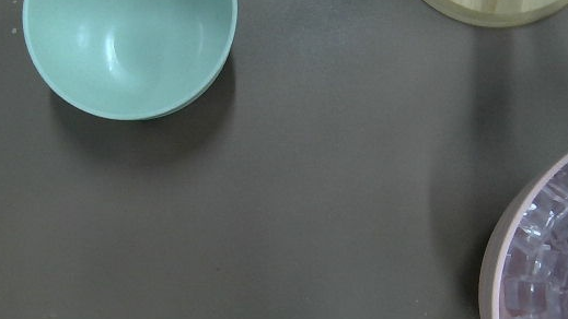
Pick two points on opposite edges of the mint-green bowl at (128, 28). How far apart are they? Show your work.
Real size ≈ 13.1 cm
Opposite edges: (24, 34), (233, 34)
Size in pixels = 233 - 24 = 209 px
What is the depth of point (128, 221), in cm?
36.6
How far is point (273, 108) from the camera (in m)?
0.361
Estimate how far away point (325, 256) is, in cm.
35.6
